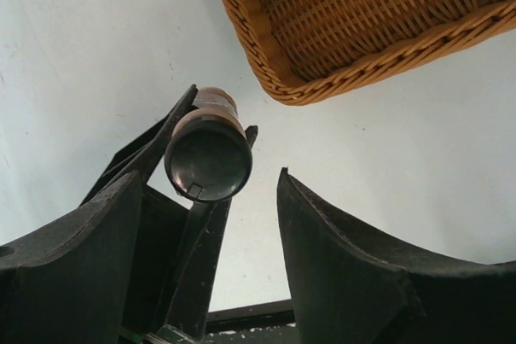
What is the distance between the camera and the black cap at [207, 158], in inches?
6.6 in
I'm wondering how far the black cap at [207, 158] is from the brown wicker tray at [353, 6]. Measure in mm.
234 mm
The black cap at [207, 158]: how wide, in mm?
40 mm
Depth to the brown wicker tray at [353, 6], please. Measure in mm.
320 mm
